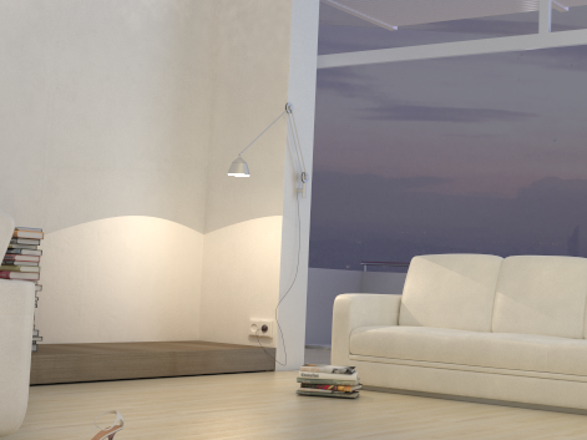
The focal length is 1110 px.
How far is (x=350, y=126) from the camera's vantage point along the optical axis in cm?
1436

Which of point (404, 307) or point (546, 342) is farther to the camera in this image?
point (404, 307)

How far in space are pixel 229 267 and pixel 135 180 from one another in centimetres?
99

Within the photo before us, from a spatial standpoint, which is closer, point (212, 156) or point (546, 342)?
point (546, 342)

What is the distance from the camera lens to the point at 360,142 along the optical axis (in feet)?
47.1

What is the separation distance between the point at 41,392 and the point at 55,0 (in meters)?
2.63

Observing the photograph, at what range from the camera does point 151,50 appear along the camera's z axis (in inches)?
304

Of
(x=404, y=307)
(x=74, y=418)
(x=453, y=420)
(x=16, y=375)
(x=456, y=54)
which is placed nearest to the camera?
(x=16, y=375)

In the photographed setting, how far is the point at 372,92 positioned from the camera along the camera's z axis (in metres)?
14.4

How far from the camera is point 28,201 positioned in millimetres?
6811

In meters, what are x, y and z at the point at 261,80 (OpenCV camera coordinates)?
(-0.24, -1.02, 8.02)

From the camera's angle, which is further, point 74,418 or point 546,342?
point 546,342

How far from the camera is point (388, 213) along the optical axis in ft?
47.1

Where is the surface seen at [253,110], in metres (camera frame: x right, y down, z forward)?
(-0.29, -0.80, 8.03)

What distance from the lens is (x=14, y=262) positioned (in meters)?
6.18

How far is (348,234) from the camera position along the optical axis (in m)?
14.3

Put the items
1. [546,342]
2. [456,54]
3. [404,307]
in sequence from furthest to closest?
[456,54], [404,307], [546,342]

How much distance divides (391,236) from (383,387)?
7.79 metres

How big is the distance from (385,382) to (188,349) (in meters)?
1.31

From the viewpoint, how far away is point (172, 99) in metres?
7.91

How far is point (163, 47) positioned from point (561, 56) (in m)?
8.22

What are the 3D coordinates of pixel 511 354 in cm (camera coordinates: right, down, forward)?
(119, 73, 615)

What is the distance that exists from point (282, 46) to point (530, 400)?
3188mm
